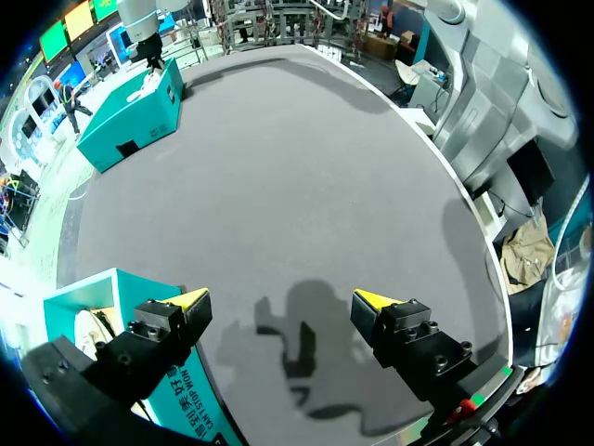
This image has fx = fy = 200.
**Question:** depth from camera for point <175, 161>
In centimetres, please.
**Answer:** About 36.9 centimetres from the camera.

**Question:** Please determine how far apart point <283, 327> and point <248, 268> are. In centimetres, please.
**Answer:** Just about 9.9 centimetres.

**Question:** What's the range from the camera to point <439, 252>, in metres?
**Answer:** The camera is 0.282 metres from point <439, 252>.

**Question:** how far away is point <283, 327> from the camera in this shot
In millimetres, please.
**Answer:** Roughly 244 millimetres.

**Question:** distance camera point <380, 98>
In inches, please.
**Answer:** It's roughly 18.9 inches from the lens.

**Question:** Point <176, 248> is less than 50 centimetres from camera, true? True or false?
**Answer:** true

